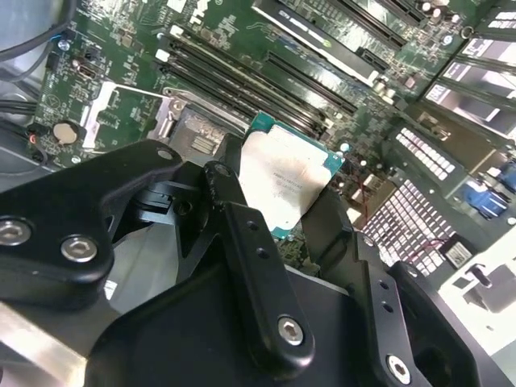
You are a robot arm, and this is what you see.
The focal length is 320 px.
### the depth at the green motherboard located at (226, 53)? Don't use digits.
twenty-six centimetres

